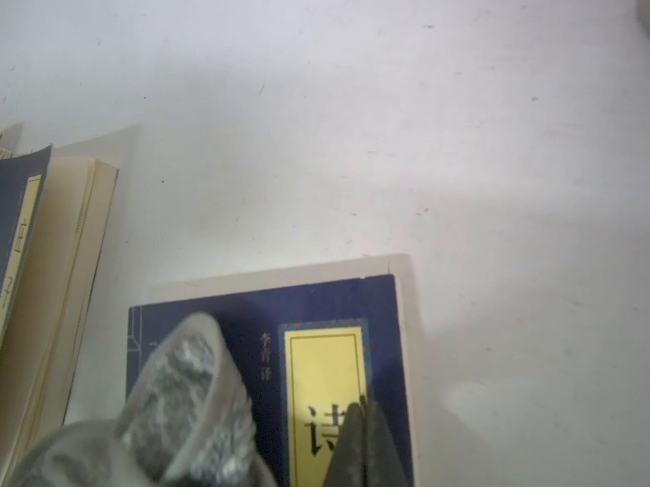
Decreasing the gripper's distance from the book at [313, 325] requires a lateral move to the left.
Best lateral move for the gripper to clear the yellow label at [325, 370]: right.
best vertical move in the frame to get away from the book at [313, 325]: down
